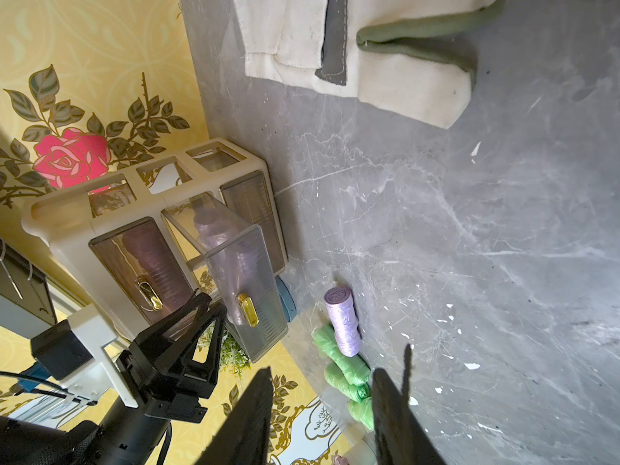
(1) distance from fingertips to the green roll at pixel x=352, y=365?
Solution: ~0.360 m
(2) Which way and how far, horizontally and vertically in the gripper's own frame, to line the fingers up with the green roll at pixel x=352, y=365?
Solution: right: 0.057 m and down: 0.275 m
